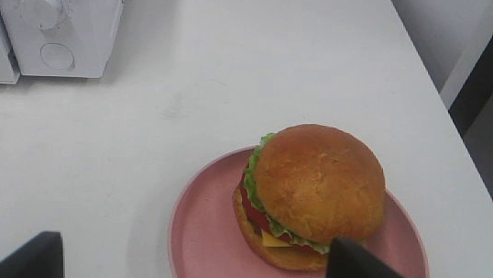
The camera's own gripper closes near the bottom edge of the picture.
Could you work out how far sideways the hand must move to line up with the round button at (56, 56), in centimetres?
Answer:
Left 14.7 centimeters.
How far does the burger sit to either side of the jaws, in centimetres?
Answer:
Right 8.0 centimeters.
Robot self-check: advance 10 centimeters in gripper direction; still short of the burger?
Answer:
Yes.
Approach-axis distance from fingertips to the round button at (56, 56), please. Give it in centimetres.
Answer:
Approximately 40.1 centimeters.
